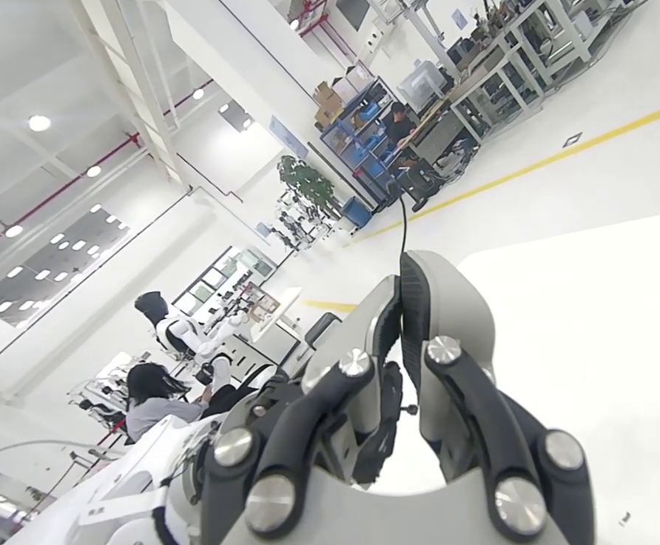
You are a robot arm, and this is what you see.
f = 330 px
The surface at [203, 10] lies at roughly 452.7 centimeters from the camera.
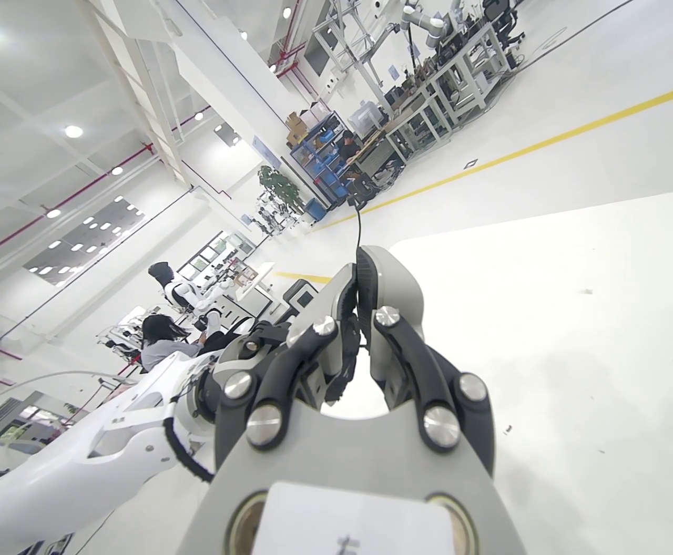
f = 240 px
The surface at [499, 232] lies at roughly 48.7 centimeters from the camera.
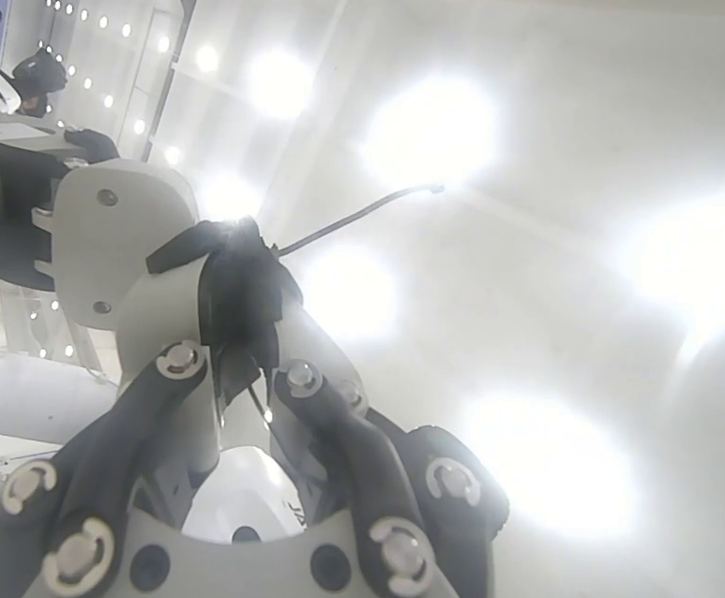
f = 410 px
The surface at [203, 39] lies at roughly 513.2 centimeters from the camera.
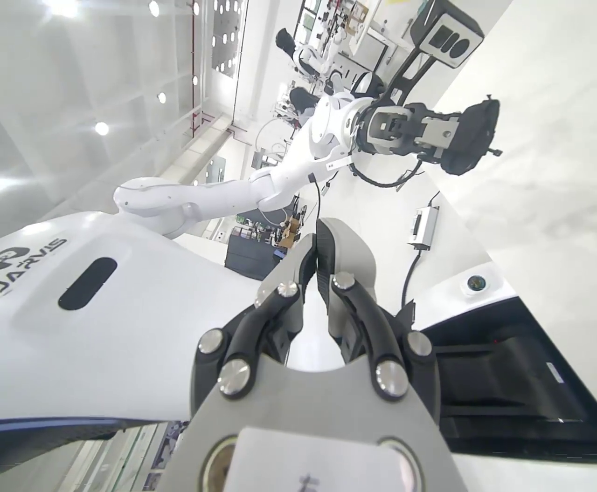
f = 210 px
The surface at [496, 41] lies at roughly 44.2 centimeters from the camera.
